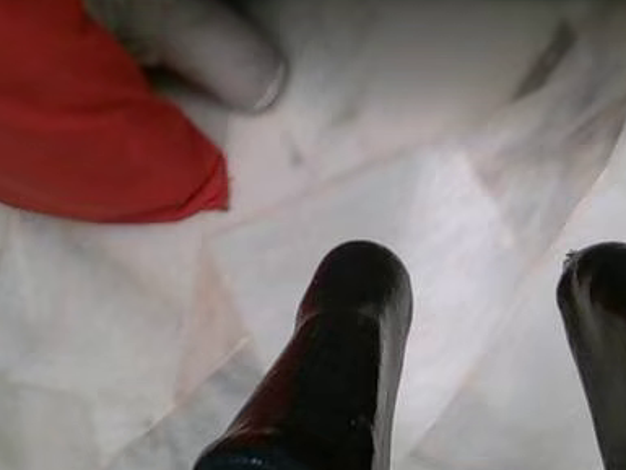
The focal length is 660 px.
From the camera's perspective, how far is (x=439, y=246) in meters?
0.66

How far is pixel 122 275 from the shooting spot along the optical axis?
0.77 meters

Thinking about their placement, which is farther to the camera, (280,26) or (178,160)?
(280,26)

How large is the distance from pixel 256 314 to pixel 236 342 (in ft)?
0.12

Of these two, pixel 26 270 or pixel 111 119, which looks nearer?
pixel 111 119

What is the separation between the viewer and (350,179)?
0.70 meters

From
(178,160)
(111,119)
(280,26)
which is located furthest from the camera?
(280,26)

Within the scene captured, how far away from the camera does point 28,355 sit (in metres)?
0.81

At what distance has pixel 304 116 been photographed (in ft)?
2.42

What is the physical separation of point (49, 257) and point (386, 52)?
46.5 cm

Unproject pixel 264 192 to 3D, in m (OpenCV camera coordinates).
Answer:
(-0.053, -0.046, 0.730)

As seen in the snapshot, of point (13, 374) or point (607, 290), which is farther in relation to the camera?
point (13, 374)

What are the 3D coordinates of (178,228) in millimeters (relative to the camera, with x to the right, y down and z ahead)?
(-150, -7, 757)

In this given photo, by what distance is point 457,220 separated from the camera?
25.88 inches

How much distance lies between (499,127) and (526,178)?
0.06 metres

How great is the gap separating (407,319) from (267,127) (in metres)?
0.67

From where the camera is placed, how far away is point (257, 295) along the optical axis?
710 mm

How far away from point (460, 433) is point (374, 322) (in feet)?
1.95

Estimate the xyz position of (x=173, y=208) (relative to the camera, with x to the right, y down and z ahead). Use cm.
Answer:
(-15.1, -2.8, 73.6)

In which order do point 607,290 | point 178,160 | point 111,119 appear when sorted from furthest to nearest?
point 178,160 > point 111,119 > point 607,290

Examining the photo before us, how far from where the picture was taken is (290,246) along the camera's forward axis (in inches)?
27.86

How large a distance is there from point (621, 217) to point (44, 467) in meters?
0.68

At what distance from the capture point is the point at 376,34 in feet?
2.44
